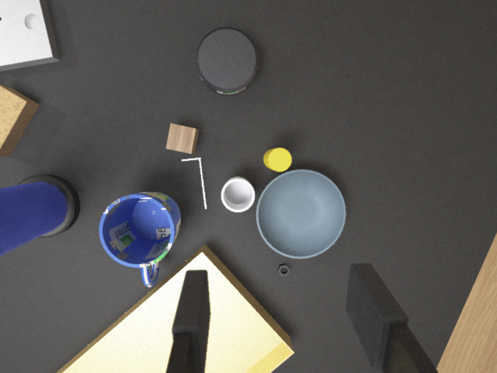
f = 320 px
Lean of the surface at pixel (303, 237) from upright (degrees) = 60 deg
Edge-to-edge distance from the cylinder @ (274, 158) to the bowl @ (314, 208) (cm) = 0.7 centimetres
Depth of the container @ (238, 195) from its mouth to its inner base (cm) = 4.8 centimetres
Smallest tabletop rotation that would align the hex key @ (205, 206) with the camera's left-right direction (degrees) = 84 deg
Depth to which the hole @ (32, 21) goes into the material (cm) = 0.4 centimetres
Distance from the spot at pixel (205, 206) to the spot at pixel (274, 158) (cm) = 13.6 centimetres
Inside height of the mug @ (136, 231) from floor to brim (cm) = 8.9 centimetres
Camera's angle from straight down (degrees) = 6 deg
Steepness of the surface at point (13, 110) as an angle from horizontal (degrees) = 0 deg
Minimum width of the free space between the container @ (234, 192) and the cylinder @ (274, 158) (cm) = 3.4 centimetres
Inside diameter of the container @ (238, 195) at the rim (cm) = 3.9 centimetres
